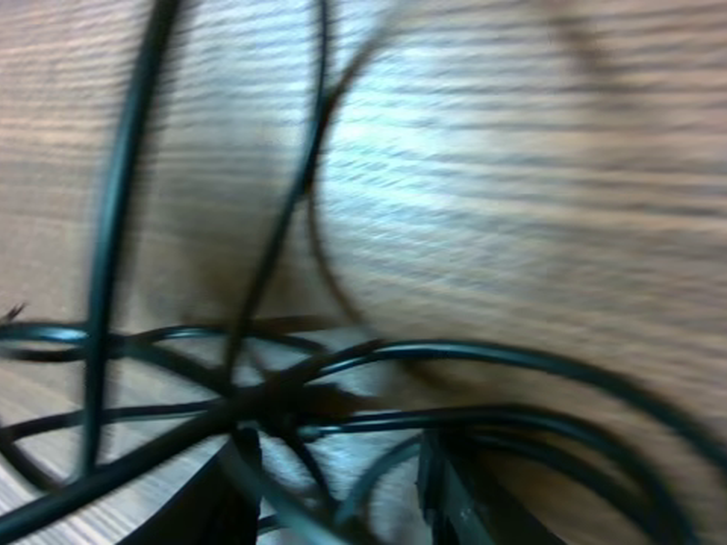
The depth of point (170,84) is 0.128 m.
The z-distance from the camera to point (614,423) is 0.084 m.
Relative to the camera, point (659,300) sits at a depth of 0.078 m.
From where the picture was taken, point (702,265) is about 0.075 m away.
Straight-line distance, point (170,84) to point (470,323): 0.099 m.
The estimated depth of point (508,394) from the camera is 0.092 m.
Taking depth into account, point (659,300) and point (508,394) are 0.030 m apart.
